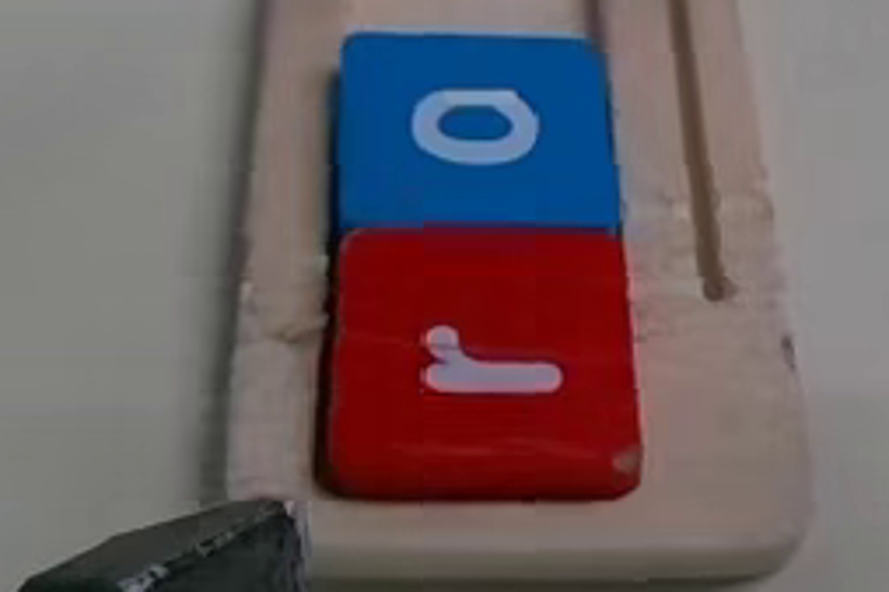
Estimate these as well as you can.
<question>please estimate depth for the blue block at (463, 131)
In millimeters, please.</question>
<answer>Depth: 163 mm.</answer>
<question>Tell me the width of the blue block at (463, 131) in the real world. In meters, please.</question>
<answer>Probably around 0.032 m.</answer>
